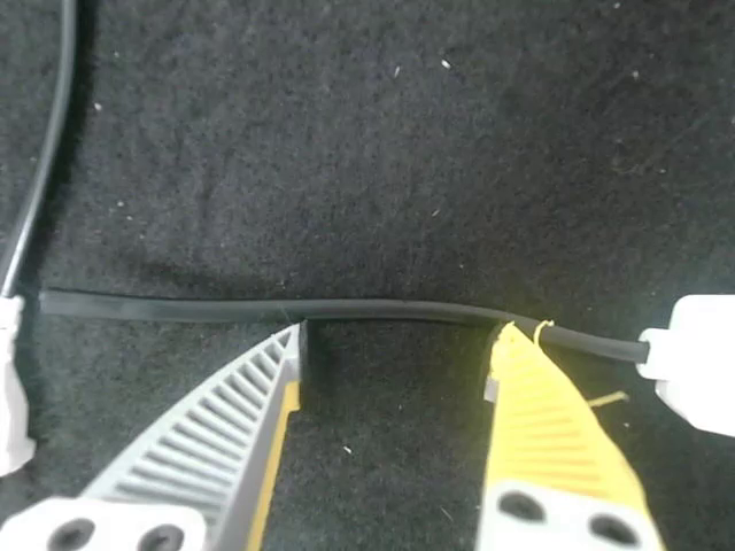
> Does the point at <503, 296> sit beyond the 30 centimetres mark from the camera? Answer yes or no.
no
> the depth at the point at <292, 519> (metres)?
0.131 metres
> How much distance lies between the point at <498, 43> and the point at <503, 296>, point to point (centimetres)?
5.6 centimetres
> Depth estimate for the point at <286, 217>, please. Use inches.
4.6 inches
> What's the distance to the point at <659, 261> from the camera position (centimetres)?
12.3 centimetres
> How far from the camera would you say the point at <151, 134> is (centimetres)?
11.1 centimetres
